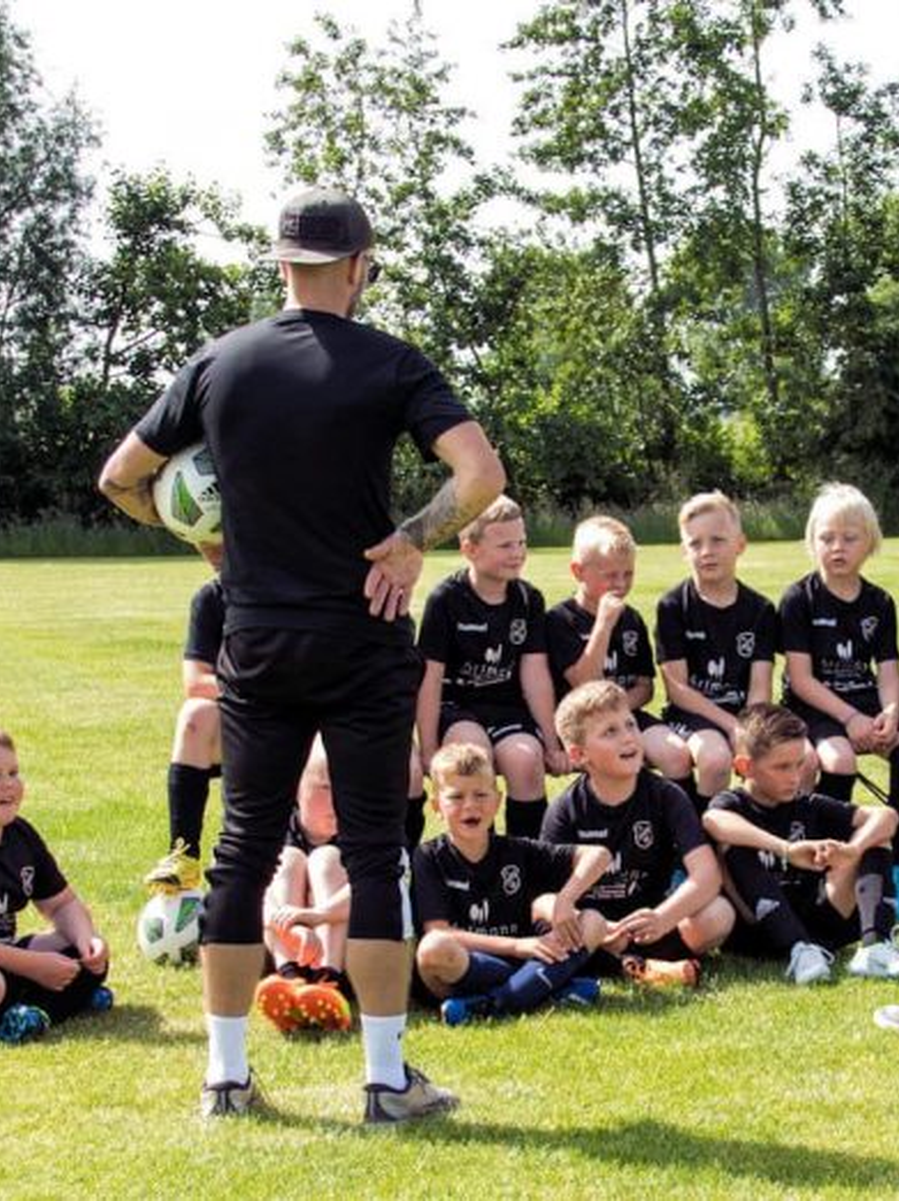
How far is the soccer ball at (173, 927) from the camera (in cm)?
649.2
